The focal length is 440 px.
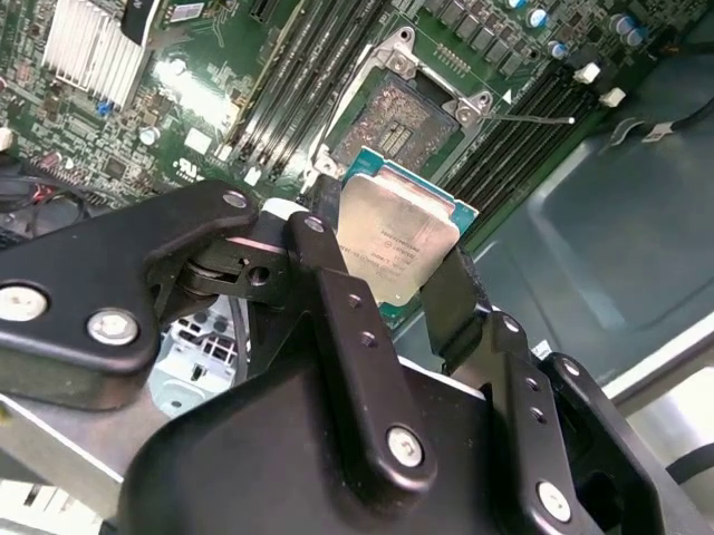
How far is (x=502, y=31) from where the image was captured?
8.93 inches

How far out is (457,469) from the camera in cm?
7.2

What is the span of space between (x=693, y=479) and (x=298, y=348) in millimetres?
333

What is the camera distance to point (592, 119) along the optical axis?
0.25 m

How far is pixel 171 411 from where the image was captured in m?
0.27

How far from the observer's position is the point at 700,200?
0.18 m

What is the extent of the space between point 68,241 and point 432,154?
221 mm

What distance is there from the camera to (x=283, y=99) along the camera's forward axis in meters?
0.25

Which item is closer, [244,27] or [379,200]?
[379,200]

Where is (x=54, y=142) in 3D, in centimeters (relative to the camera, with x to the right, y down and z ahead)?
(-18.2, -7.5, 26.5)

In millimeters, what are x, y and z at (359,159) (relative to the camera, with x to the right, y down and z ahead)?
(1, -32, 136)

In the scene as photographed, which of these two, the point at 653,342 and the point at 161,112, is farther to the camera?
the point at 161,112

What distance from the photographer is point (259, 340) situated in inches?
4.10

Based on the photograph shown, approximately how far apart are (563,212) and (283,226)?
0.634 ft

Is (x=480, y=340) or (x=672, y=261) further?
(x=672, y=261)

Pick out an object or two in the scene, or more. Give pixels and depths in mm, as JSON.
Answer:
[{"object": "cpu", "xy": [393, 217], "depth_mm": 144}, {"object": "socket", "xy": [393, 125], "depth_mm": 254}]

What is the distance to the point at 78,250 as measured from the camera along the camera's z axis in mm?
69

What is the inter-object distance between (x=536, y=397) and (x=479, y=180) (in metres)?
0.20
